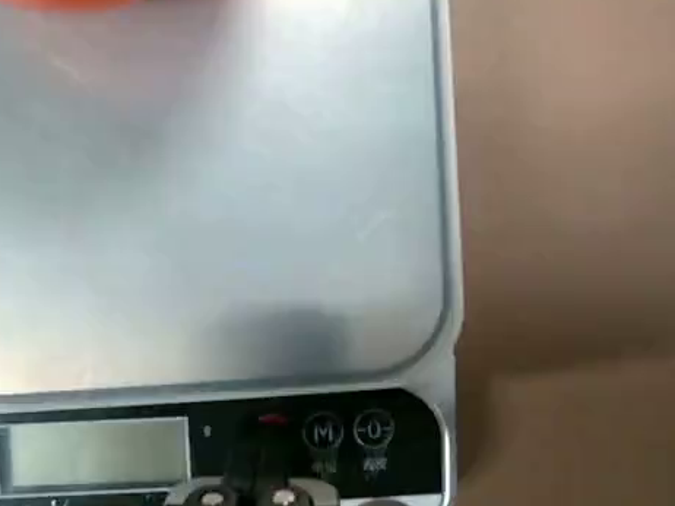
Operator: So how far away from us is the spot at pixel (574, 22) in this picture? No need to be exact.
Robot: around 19 cm
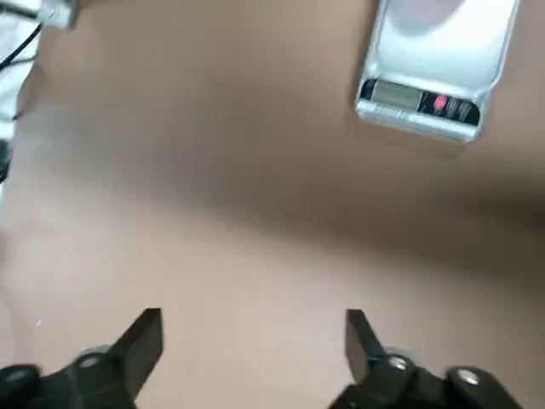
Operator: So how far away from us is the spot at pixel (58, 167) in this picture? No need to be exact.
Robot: around 42 cm
